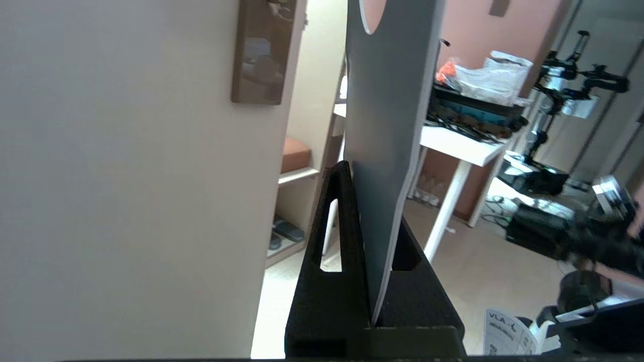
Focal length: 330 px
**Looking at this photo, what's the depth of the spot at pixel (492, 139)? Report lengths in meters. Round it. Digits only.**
1.21

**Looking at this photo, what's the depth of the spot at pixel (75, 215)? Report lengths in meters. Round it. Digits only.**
0.41

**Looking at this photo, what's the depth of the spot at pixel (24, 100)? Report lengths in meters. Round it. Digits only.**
0.33

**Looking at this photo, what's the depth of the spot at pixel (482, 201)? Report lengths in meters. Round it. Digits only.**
1.99

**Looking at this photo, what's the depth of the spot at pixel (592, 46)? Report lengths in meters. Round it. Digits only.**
2.60

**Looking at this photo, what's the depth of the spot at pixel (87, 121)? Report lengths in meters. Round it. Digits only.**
0.37

